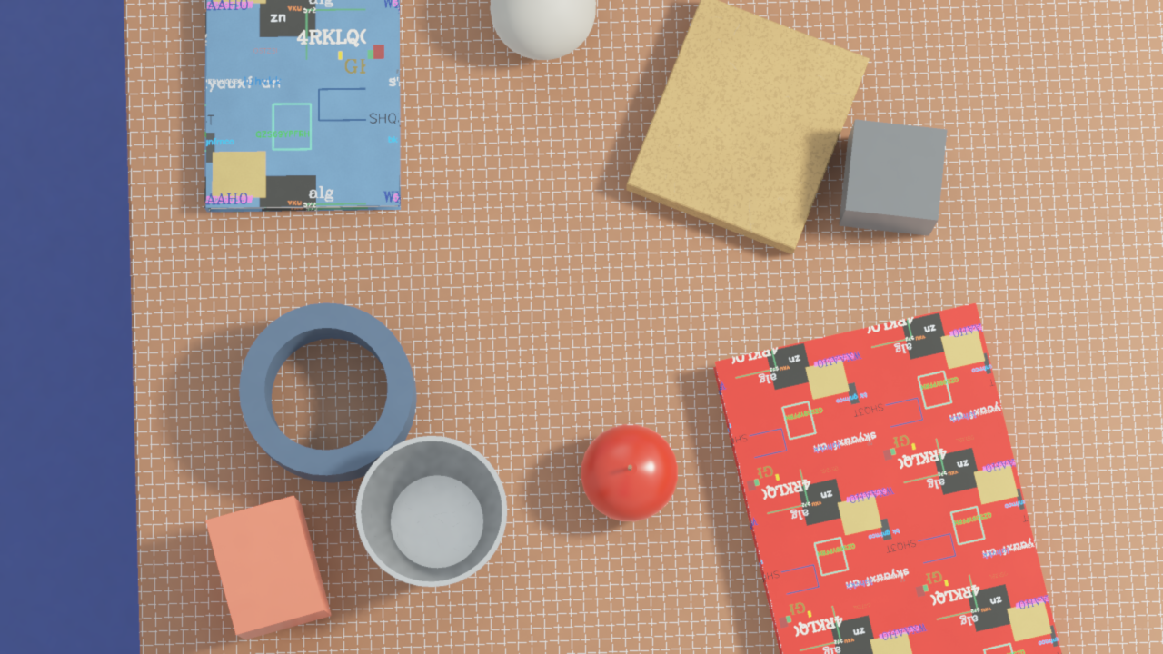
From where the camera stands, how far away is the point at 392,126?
2179 millimetres

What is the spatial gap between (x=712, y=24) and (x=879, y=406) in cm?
26.5

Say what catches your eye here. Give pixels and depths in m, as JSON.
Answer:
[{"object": "cup", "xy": [431, 510], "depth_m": 2.157}]

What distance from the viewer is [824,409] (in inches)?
84.31

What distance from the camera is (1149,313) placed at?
2.18 m

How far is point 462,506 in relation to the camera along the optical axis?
2158 mm

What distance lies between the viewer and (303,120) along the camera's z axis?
2.18 m

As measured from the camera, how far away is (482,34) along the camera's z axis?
2204 millimetres

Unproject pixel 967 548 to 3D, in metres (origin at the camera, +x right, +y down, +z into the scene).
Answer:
(0.238, 0.137, 2.129)

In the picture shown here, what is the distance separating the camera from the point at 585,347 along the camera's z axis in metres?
2.18

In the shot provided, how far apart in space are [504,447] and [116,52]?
93.1 cm

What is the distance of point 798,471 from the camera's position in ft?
7.01

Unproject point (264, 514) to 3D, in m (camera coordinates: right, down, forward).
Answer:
(-0.193, 0.114, 2.102)

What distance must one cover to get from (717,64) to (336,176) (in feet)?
0.82

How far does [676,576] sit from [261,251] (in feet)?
1.09
